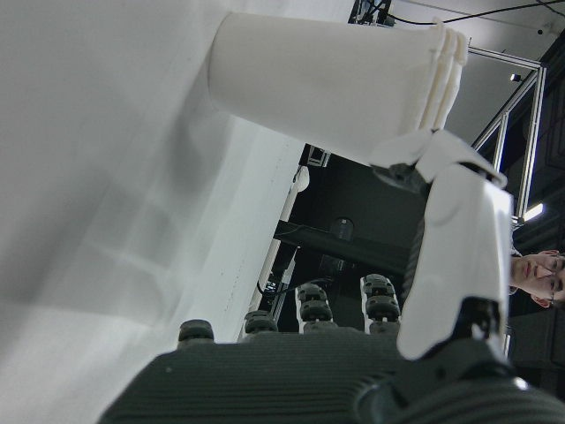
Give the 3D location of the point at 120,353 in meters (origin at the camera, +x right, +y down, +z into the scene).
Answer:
(-0.082, 0.069, 0.205)

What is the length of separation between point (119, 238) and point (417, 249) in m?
0.13

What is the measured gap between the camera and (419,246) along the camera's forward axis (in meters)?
0.09

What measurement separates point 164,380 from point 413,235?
759mm

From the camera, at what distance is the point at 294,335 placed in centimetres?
9.6

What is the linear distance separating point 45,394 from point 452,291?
151 millimetres

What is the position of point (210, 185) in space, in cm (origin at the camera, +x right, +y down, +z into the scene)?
(-4.7, -1.9, 26.4)

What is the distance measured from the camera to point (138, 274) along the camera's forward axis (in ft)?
0.65

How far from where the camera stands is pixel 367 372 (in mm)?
80

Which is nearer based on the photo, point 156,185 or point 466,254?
point 466,254

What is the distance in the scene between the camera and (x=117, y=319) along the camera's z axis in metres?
0.19

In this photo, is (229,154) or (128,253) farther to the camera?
(229,154)

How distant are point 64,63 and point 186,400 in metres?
0.10

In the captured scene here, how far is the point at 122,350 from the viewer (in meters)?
0.21

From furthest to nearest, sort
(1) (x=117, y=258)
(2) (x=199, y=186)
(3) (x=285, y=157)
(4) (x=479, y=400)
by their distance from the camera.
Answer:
(3) (x=285, y=157), (2) (x=199, y=186), (1) (x=117, y=258), (4) (x=479, y=400)

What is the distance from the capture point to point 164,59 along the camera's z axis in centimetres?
16.6

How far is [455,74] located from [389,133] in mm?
39

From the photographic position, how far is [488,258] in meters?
0.08

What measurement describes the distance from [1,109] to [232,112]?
0.14 meters

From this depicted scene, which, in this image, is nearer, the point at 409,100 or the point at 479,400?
the point at 479,400

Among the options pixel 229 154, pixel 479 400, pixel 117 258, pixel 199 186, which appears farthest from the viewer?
pixel 229 154

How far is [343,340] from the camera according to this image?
0.301ft

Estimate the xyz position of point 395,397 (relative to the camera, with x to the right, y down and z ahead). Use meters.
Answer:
(0.021, 0.034, 0.076)
